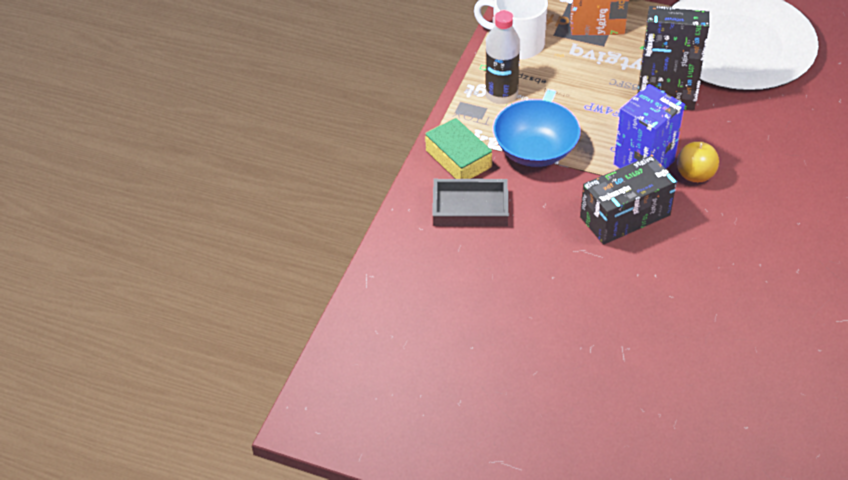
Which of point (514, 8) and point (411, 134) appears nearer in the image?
point (514, 8)

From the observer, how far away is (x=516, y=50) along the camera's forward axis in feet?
6.820

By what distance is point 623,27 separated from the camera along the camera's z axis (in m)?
2.250

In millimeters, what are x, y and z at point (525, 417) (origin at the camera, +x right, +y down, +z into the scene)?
(135, 237, 1757)

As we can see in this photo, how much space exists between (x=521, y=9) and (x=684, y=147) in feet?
1.365

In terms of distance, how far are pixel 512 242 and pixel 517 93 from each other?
1.034 ft

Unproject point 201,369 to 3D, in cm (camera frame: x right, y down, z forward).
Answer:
(-50.2, 29.2, 297.3)

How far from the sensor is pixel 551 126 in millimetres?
2097

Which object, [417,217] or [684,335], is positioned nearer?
[684,335]

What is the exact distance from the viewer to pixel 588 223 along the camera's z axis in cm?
197.0

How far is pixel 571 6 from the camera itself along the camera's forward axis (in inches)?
89.08

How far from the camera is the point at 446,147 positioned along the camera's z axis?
6.683 ft

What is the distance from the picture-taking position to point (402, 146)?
3429mm

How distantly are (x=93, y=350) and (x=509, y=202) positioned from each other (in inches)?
54.03

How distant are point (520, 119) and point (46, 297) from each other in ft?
4.918

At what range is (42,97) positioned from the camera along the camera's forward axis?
3.581 meters
